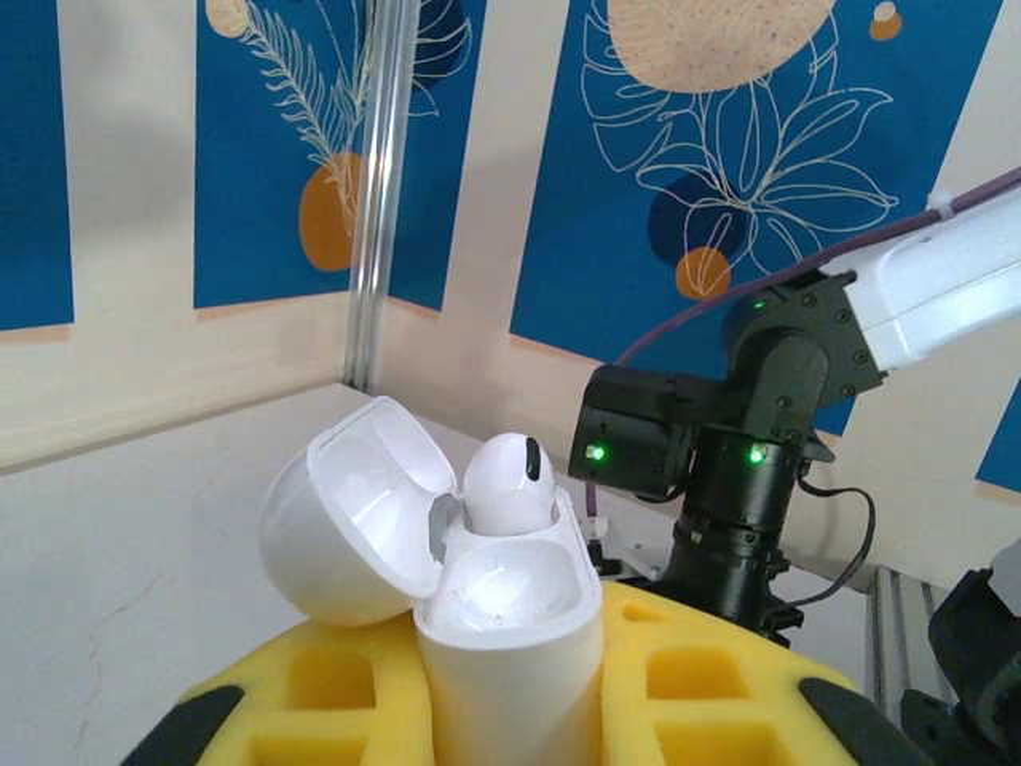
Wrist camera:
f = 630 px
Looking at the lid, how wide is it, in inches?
0.8
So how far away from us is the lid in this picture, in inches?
2.4
